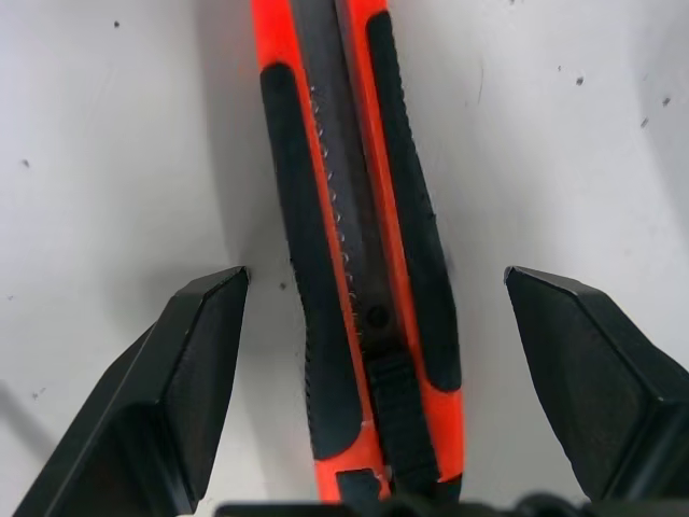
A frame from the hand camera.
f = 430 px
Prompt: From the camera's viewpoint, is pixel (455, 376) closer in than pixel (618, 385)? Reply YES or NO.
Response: NO

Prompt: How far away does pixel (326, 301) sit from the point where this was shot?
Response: 9.0 cm

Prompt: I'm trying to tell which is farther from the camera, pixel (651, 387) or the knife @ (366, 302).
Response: the knife @ (366, 302)

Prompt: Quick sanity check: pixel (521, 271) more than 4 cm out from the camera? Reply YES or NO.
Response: YES

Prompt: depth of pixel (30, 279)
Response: 9.4 cm

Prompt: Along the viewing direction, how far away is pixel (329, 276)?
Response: 9.0 cm

